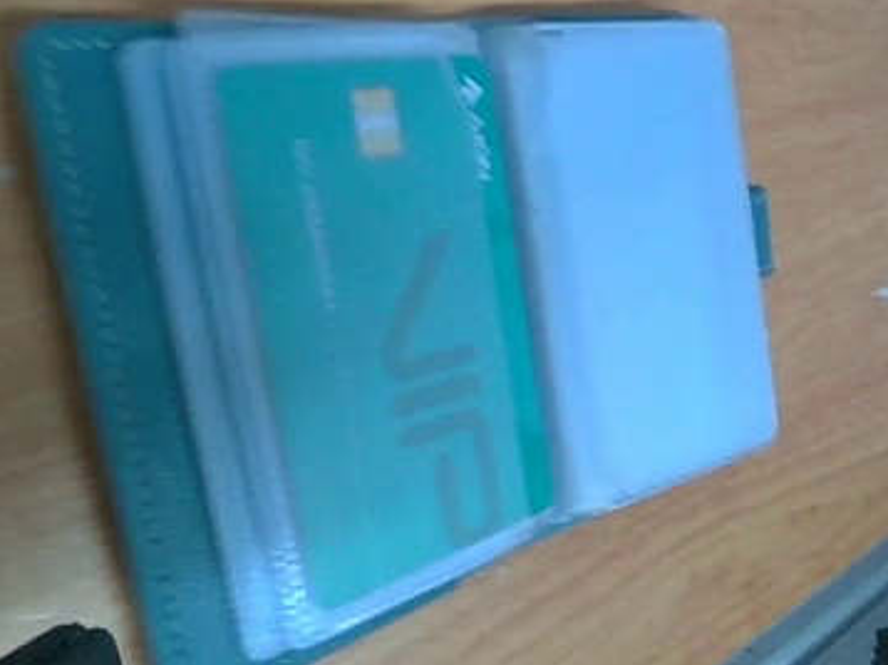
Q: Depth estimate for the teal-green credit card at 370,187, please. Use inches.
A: 6.2 in or so.
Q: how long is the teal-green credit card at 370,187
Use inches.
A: Somewhere around 3.4 in.
